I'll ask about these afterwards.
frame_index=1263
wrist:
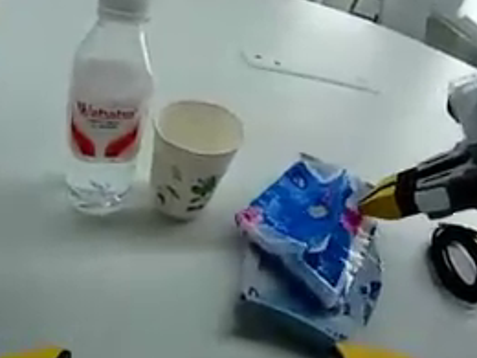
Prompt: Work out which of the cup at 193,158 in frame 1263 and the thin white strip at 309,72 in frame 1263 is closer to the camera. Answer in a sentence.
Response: The nearer to the camera, of the cup at 193,158 in frame 1263 and the thin white strip at 309,72 in frame 1263, is the cup.

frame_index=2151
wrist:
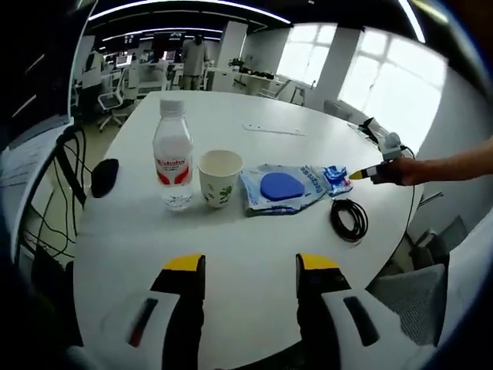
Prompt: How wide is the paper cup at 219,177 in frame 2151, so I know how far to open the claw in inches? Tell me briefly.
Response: The paper cup at 219,177 in frame 2151 measures 2.1 inches across.

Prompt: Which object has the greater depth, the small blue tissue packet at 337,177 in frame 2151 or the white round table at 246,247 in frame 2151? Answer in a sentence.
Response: Given the small blue tissue packet at 337,177 in frame 2151 and the white round table at 246,247 in frame 2151, the farther one from the lens is the small blue tissue packet.

